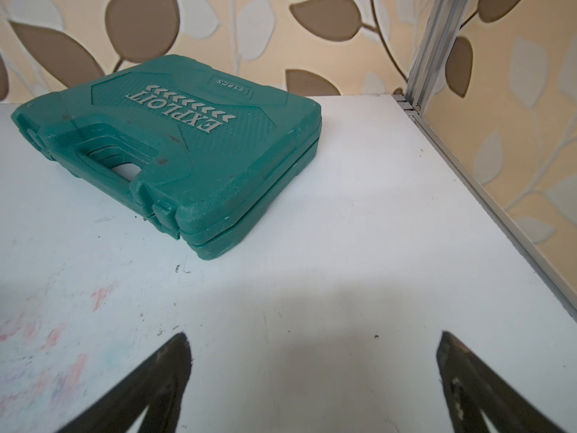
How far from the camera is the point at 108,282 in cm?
19.7

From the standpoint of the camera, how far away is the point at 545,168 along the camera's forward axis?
0.730 ft

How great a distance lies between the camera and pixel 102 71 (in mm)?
383

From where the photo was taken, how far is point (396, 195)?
260mm

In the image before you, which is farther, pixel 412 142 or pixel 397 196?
pixel 412 142

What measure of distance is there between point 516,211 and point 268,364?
0.995 feet

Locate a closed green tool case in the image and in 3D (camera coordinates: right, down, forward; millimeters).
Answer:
[171,150], at (-93, -50, 205)

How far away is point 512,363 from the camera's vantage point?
155mm

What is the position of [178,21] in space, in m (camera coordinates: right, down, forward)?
(-0.150, -0.252, 0.347)

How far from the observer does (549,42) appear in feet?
0.691

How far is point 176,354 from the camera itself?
0.303ft

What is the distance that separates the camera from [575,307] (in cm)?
19.7

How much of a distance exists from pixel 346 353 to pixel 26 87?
0.542 m

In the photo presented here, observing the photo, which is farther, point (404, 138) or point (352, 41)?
point (352, 41)

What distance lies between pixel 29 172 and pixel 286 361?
319mm

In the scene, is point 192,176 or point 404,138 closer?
point 192,176

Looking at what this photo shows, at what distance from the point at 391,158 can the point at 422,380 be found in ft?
0.777

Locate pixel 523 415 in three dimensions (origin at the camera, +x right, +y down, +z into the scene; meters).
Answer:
(0.060, 0.047, 0.057)
